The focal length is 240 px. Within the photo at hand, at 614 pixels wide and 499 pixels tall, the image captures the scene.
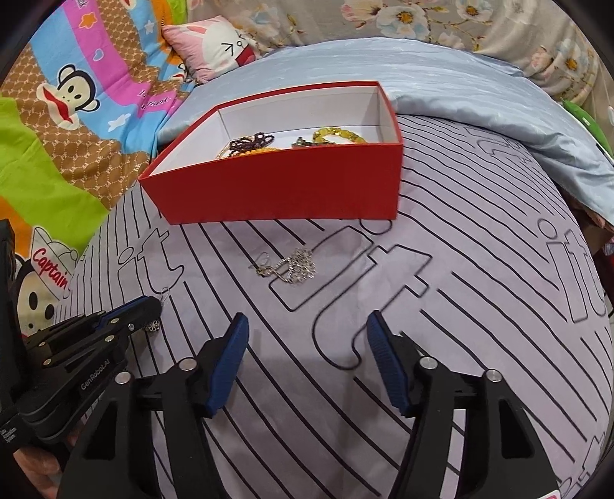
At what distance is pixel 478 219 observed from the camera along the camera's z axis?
157 mm

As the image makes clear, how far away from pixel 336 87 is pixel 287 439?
1.121ft

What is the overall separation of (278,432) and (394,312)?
9.8 cm

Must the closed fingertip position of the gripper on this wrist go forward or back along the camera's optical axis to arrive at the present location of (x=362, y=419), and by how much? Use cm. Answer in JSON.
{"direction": "back", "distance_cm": 2.6}

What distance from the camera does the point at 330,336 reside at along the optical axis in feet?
0.441

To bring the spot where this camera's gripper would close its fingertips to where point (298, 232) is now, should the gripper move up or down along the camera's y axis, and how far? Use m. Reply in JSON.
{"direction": "up", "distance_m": 0.056}

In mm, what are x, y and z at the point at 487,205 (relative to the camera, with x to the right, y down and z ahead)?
(158, -47, 162)

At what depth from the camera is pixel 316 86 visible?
0.240m

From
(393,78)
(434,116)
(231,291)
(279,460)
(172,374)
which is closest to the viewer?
(172,374)

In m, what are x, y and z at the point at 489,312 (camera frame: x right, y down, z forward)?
(0.116, 0.034, 0.116)

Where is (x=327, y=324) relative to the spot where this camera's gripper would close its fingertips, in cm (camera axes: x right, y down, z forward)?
(1.0, 0.3, 0.9)

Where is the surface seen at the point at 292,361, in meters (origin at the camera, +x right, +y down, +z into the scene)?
(-0.009, 0.060, 0.130)

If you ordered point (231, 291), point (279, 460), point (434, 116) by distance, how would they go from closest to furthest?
point (279, 460) → point (231, 291) → point (434, 116)

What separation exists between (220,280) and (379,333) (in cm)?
12.3

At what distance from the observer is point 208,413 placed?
5.9 cm

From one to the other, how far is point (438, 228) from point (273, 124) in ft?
0.844

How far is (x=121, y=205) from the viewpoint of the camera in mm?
290

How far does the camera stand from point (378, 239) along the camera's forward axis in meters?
0.165

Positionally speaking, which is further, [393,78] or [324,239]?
[393,78]

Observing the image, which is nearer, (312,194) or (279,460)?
(279,460)

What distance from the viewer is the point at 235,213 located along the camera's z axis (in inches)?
7.73

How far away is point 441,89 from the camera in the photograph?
0.273 meters

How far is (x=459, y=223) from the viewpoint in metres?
0.159

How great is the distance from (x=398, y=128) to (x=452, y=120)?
0.746ft

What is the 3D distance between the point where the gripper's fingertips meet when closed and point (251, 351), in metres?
0.042

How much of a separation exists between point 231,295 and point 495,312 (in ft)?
0.594

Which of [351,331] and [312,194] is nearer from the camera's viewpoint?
[351,331]
